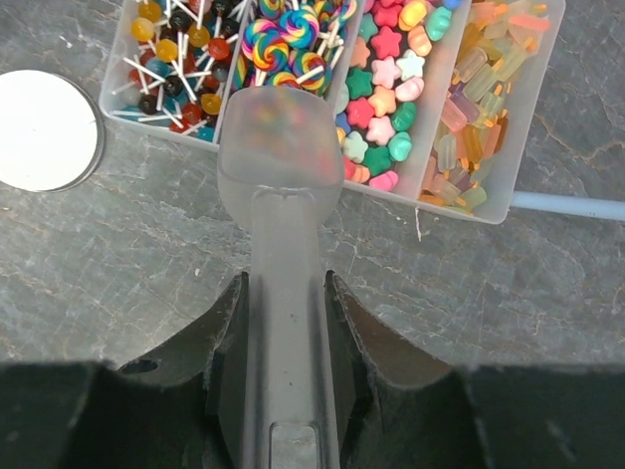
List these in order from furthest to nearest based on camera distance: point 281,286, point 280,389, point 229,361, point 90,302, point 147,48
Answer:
point 90,302, point 147,48, point 281,286, point 280,389, point 229,361

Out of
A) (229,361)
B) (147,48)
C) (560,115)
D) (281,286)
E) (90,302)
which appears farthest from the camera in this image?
(560,115)

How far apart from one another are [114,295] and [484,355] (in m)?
0.323

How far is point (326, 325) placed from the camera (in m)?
0.123

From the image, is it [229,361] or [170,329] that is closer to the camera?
[229,361]

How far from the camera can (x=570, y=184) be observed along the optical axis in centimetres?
39.9

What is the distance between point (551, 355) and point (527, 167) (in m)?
0.181

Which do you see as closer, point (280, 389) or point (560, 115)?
point (280, 389)

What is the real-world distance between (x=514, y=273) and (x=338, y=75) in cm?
24.2

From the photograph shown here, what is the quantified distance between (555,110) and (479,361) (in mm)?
235

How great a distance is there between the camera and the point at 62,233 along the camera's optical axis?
0.308 metres

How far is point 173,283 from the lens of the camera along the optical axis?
329mm

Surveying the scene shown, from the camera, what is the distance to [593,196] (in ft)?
1.332

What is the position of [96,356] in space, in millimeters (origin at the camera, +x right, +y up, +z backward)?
(-166, -94, -322)

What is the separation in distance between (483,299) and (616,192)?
0.164 metres

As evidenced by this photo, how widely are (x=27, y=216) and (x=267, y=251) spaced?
24.8 cm

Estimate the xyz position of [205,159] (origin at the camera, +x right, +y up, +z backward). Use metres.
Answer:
(-0.082, 0.057, -0.325)

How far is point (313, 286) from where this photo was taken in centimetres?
13.7

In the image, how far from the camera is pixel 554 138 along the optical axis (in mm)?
390

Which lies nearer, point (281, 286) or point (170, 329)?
point (281, 286)

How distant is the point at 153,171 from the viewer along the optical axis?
0.317 meters

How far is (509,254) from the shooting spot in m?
0.392

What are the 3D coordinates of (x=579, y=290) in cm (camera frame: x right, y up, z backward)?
(25.2, -5.3, -41.3)
